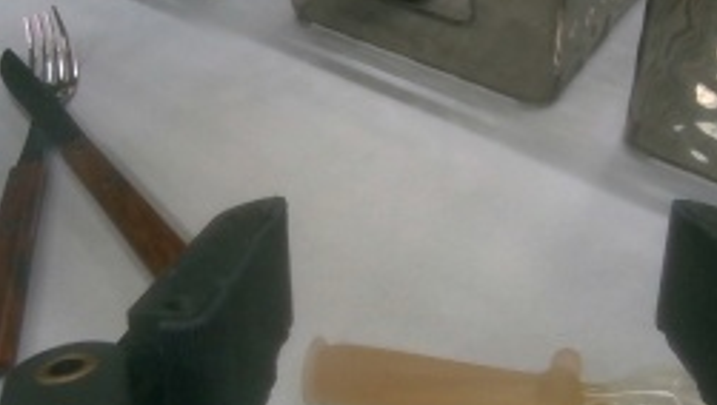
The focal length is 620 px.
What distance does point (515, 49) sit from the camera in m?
0.240

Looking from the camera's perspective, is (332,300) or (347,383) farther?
(332,300)

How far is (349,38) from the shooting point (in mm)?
311

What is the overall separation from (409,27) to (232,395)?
0.740 ft

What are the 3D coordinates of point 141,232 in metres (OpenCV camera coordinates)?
(-0.079, 0.011, 0.237)

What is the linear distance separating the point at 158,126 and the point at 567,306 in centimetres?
19.7

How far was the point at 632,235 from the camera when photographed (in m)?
0.211

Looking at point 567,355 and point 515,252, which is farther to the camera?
point 515,252

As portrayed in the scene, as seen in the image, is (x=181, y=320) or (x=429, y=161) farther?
(x=429, y=161)

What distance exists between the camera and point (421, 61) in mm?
285

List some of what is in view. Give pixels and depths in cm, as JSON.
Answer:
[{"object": "pale orange handle", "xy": [444, 386], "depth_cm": 17.5}, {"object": "wooden-handled fork", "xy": [15, 209], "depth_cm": 25.8}, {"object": "white table", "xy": [415, 198], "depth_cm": 23.9}]

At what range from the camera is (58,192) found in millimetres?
275

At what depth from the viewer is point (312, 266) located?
0.228 meters

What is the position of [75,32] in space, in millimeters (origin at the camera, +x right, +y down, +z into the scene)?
(-154, -94, 357)

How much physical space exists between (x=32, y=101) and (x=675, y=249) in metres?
0.302

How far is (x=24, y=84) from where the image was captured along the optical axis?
32.0 cm

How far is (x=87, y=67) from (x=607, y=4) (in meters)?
0.258

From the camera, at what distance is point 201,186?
264 mm
